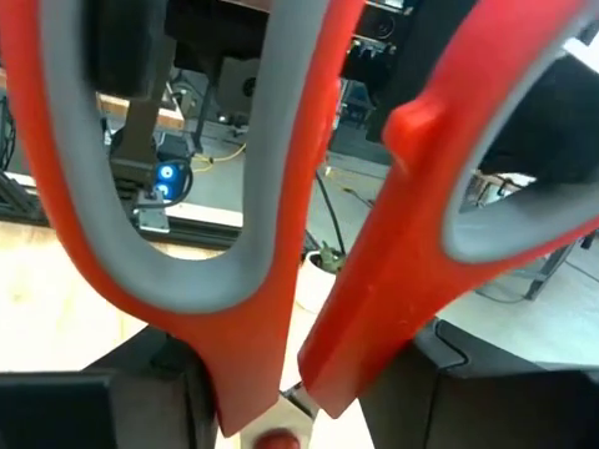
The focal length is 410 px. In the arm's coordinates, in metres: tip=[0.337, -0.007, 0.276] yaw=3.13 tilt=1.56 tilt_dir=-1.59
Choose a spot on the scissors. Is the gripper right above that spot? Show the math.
Scissors: at (256, 250)
Spot straight below the gripper: below the picture
Gap right in the picture ≈ -0.018 m
Gap up in the picture ≈ -0.041 m (measured in the arm's xy plane; from this camera angle, the point appears above the landing spot)
Picture right, in the arm's axes = (cos(yaw), sin(yaw)) = (cos(3.13), sin(3.13)) = (-1.000, 0.012)
Picture up, in the arm's axes = (-sin(yaw), cos(yaw)) = (-0.012, -1.000)
Move = gap right * picture right + gap up * picture up = -0.018 * (-1.000, 0.012) + (-0.041) * (-0.012, -1.000) = (0.018, 0.041) m
Goal = tip + move = (0.337, -0.007) + (0.018, 0.041) = (0.355, 0.034) m
Length of the move = sqrt(0.018^2 + 0.041^2) = 0.045 m
Lined up (within 0.02 m)? 0.045 >= 0.02, so no
